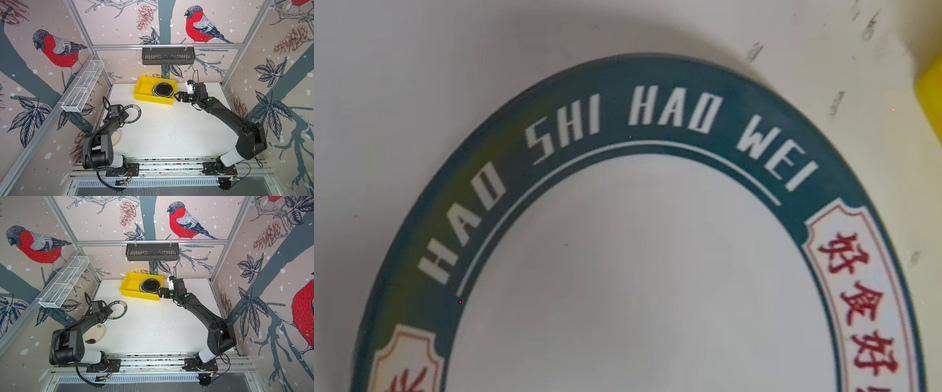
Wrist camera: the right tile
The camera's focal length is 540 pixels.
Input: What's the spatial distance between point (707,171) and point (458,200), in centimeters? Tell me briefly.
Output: The distance of point (707,171) from point (458,200) is about 8.6 centimeters.
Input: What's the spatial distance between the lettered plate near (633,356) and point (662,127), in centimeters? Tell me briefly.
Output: The distance of the lettered plate near (633,356) from point (662,127) is about 6.2 centimeters.
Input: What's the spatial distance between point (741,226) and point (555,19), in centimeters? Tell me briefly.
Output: The distance of point (741,226) from point (555,19) is about 8.6 centimeters.
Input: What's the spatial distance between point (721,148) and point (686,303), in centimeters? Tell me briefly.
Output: The distance of point (721,148) from point (686,303) is about 4.6 centimeters.
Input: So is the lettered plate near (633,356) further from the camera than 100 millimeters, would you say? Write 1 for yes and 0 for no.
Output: 1
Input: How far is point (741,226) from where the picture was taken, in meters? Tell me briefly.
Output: Point (741,226) is at a depth of 0.193 meters.
